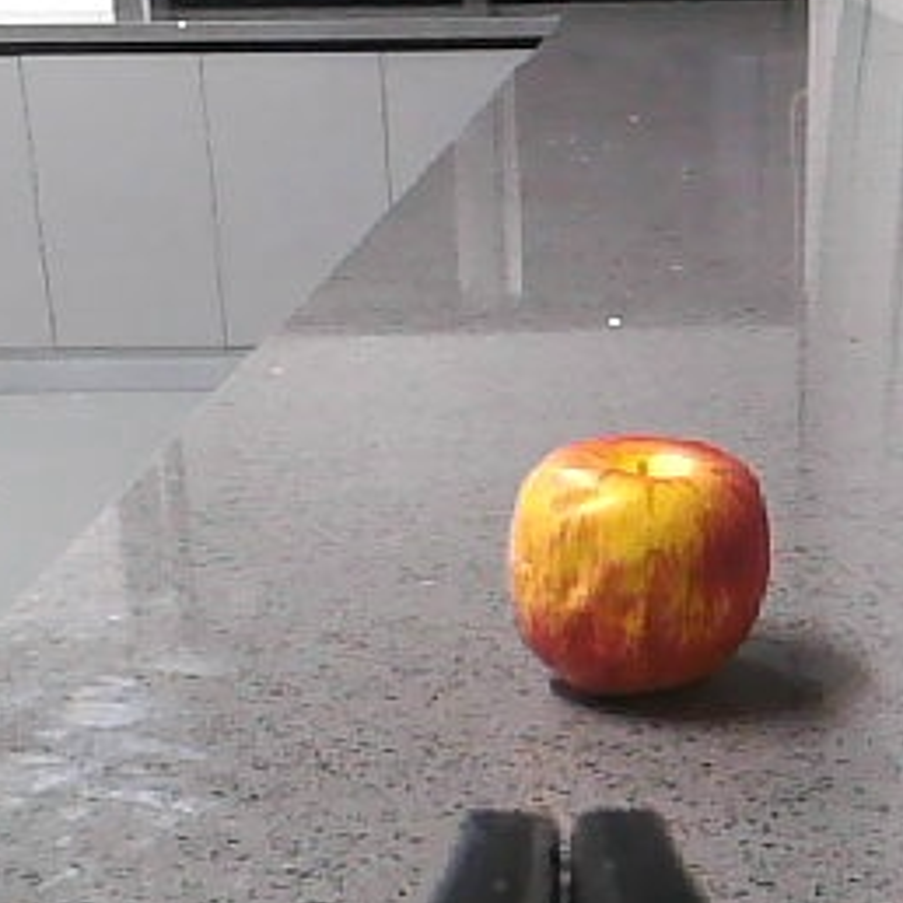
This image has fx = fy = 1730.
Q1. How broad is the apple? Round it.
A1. ~7 cm

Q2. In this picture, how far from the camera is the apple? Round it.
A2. ~44 cm

